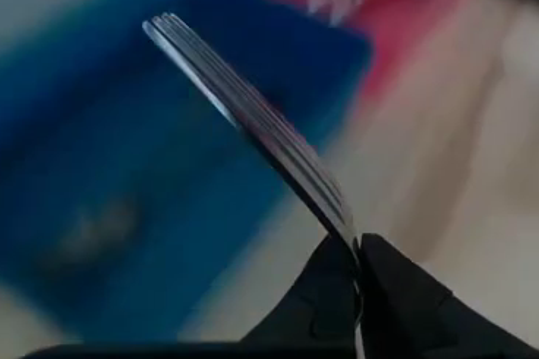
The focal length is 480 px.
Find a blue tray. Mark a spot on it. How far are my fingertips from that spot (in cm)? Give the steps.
Where the fingertips would meet: pixel (365, 262), depth ≈ 11.0 cm
Blue tray: pixel (72, 135), depth ≈ 32.4 cm
Forward = object depth − fingertip depth = 32.4 − 11.0 = 21.4 cm
Right of the fingertips ≈ -18.1 cm
Down from the fingertips ≈ -4.9 cm
Straight-line distance = √(forward² + right² + down²) = √(21.4² + (-18.1)² + (-4.9)²) = 28.5 cm
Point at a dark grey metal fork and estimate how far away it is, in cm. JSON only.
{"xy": [235, 95], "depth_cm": 9.6}
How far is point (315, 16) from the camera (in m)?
0.318
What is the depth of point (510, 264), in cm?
30.7
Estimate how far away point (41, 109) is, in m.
0.317
